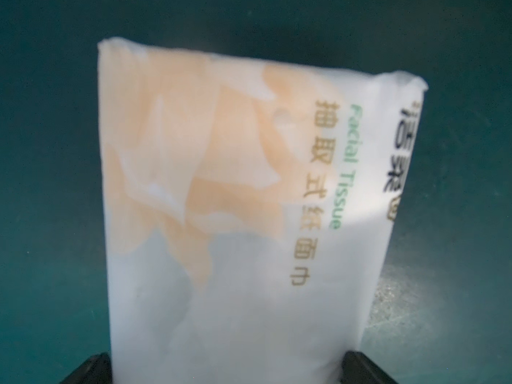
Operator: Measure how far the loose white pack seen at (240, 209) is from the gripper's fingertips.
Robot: 5.7 centimetres
